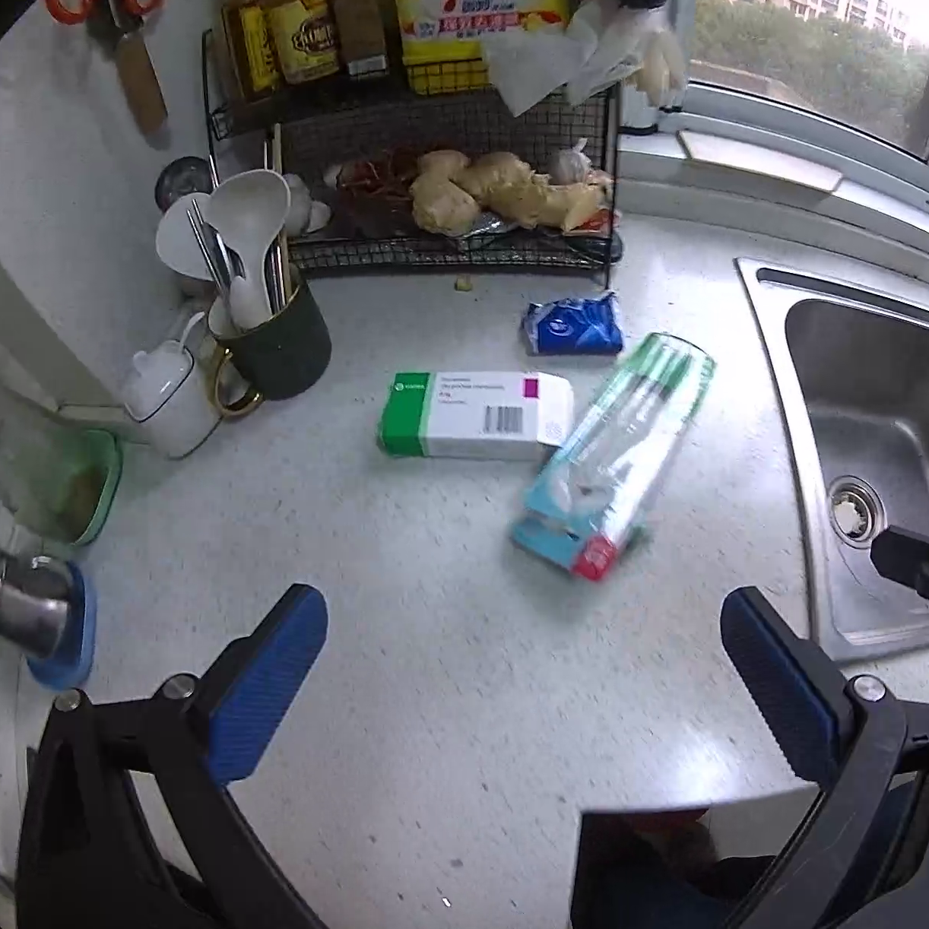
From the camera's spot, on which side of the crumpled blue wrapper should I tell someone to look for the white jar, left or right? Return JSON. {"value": "left"}
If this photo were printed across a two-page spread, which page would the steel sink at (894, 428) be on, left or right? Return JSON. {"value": "right"}
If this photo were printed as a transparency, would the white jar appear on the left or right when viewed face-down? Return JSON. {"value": "right"}
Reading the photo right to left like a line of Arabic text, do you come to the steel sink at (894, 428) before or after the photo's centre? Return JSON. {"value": "before"}
